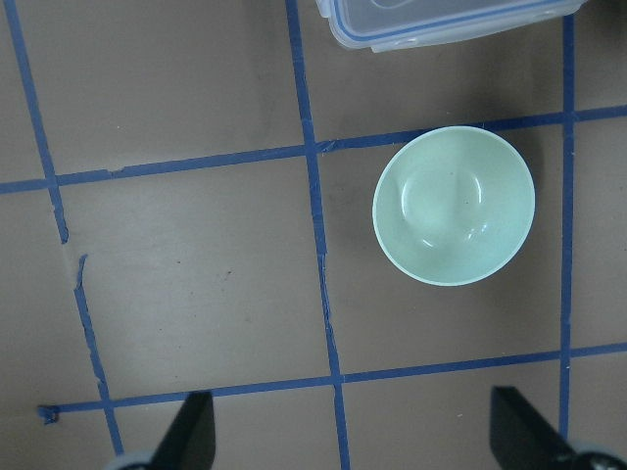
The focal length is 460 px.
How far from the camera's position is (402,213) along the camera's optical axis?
17.00 inches

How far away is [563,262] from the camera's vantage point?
45.1cm

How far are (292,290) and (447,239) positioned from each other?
159 mm

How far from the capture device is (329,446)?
0.502m

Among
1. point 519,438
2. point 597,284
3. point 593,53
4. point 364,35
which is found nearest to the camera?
point 519,438

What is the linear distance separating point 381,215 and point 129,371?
0.310 meters

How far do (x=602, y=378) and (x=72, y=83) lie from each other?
0.603 m

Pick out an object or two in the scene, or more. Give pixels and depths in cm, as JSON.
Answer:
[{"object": "green bowl", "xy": [453, 205], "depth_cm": 43.3}]

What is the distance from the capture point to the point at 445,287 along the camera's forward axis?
45.8 centimetres

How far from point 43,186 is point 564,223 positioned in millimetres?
501

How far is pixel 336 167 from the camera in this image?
428 mm

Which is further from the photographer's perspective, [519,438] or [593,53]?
[593,53]

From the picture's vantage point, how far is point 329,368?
47.9 cm

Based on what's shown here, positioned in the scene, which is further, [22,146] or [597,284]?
[597,284]

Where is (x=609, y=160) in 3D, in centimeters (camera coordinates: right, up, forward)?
(27.6, 7.1, 42.7)

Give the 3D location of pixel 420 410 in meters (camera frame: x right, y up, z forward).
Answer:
(0.113, -0.190, 0.491)

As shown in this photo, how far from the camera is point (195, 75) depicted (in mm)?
408

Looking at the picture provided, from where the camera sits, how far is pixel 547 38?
1.314 ft
